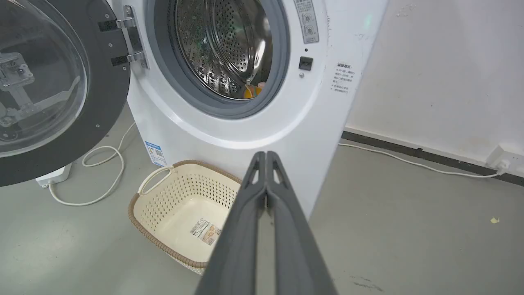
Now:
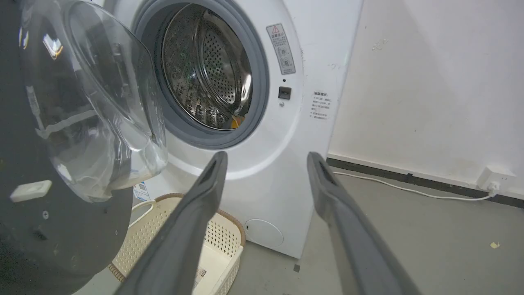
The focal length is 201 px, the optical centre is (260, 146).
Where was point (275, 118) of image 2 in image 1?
[294, 89]
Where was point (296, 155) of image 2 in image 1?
[312, 128]
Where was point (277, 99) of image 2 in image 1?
[297, 70]
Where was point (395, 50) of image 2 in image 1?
[422, 16]
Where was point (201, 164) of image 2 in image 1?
[216, 133]
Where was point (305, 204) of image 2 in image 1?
[317, 175]
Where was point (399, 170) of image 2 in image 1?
[410, 144]
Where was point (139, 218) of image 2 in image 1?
[158, 183]
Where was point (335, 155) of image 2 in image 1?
[347, 127]
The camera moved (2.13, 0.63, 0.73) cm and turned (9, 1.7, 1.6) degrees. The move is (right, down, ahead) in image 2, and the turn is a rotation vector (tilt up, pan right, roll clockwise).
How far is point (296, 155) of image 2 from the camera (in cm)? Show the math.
Same point in image 1: (312, 128)
Lens distortion: small
Corrected for the turn = (312, 128) rotated by (-9, -1.7, -1.6) degrees = (305, 158)
Disparity in x = 305 − 296 = 9 px, too small to triangulate
Estimated depth ≈ 40.2 cm
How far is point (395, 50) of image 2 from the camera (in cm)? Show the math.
Same point in image 1: (422, 16)
Lens distortion: too large to triangulate
Estimated depth ≈ 69.5 cm
